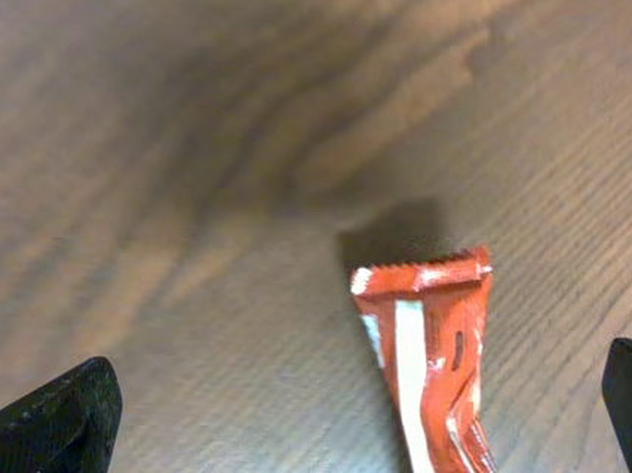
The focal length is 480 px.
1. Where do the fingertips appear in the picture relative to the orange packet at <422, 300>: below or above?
below
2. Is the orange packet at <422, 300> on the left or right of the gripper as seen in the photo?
right
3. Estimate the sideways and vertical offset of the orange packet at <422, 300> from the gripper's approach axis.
right by 2.5 centimeters, down by 2.6 centimeters
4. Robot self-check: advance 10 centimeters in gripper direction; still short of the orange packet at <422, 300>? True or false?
false
